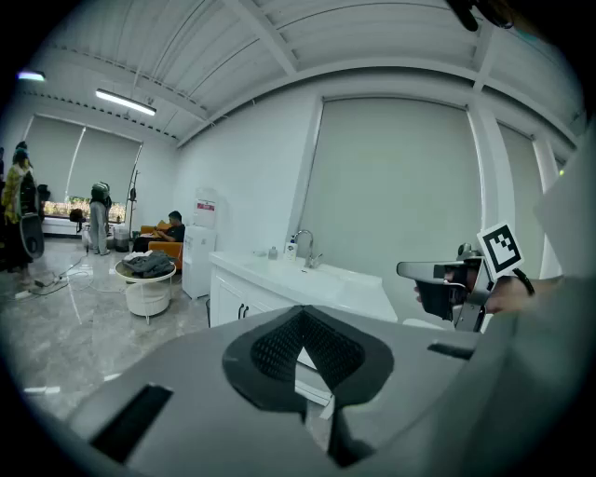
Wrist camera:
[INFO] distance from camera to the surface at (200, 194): 141 cm
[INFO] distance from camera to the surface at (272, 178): 128 cm
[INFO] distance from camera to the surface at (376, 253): 101 cm
